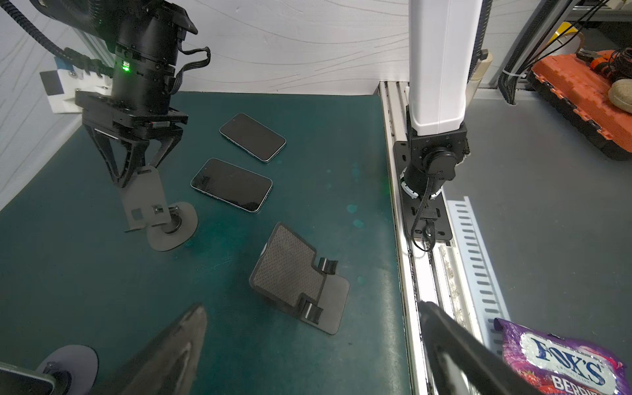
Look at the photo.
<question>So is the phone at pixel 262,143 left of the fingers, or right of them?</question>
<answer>Left</answer>
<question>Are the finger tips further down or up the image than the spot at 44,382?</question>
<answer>Up</answer>
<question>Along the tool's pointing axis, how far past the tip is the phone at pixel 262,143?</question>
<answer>15.6 inches</answer>
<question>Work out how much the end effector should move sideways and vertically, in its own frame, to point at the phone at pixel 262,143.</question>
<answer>4.2 inches left / 1.6 inches down</answer>
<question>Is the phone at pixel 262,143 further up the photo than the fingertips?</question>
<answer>Yes</answer>
